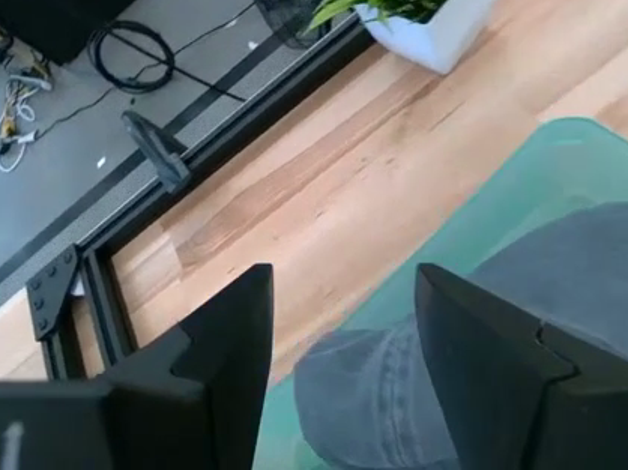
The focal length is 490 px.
need to line up on the white pot seen at (430, 42), how much each way Answer: right: 7 cm / up: 5 cm
How far in front of the tool tip does the white pot seen at (430, 42) sit along the gripper's axis, ignoring sideways offset? Answer: 22 cm
